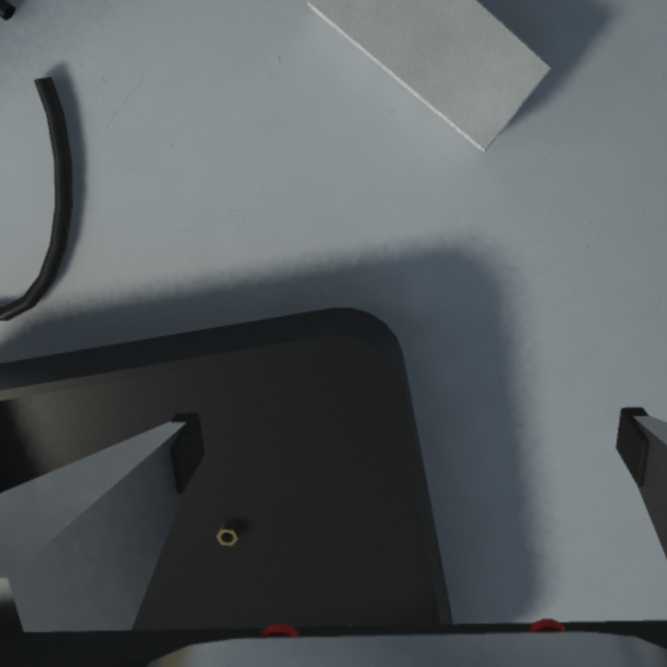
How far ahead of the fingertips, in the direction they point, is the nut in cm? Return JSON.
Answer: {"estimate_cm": 13.4}
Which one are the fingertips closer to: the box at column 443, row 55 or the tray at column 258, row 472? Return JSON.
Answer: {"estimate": "box"}
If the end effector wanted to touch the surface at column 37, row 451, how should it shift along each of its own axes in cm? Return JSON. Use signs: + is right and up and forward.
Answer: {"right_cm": -18.3, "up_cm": -8.8, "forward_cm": 13.4}
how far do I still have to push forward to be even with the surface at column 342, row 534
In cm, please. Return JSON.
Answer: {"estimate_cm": 13.7}
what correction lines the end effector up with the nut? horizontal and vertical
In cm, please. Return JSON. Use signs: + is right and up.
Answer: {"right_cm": -9.7, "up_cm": -14.1}
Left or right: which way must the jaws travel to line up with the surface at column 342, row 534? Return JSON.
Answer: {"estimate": "left"}
